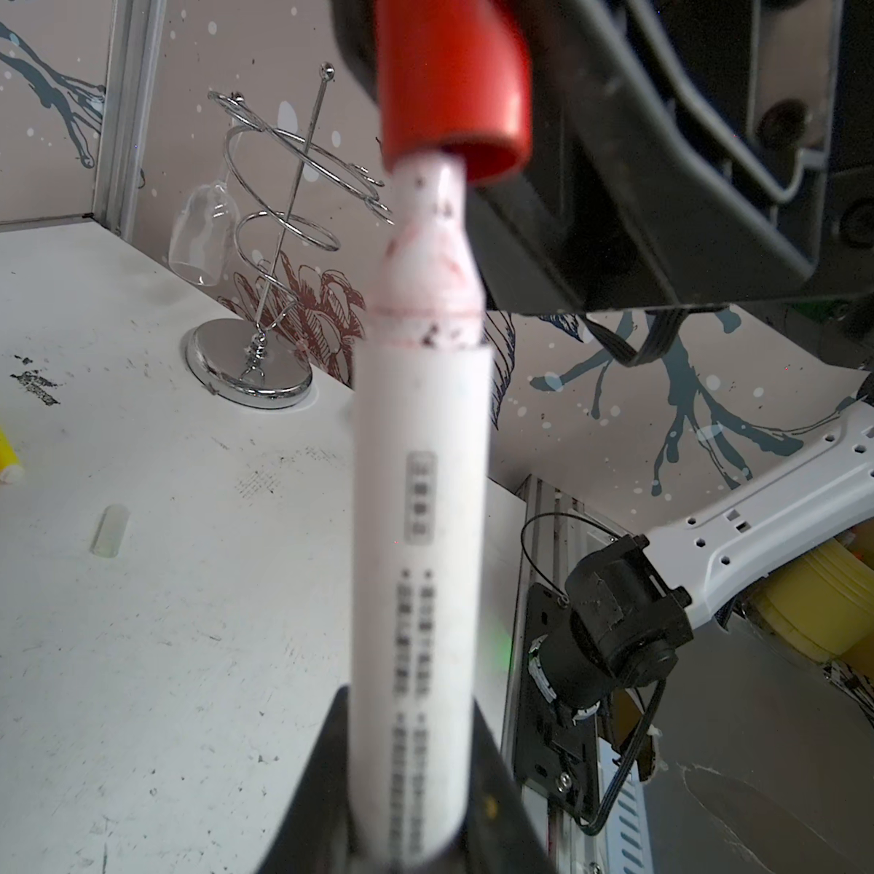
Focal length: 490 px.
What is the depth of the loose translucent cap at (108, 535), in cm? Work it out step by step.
Real span ≈ 4.0 cm
Edge pixels: (102, 557), (118, 504)
Span in the image = √((118 - 102)² + (557 - 504)²) = 55 px
Distance = focal length · real span / span in the image = 490 · 4.0 / 55 = 35.6 cm
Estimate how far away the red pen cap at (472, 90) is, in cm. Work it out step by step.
Real span ≈ 1.5 cm
Edge pixels: (378, 92), (530, 90)
Span in the image = √((530 - 378)² + (92 - 90)²) = 152 px
Distance = focal length · real span / span in the image = 490 · 1.5 / 152 = 4.8 cm
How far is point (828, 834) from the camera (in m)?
0.471
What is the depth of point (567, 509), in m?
0.696
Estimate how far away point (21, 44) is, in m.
0.538
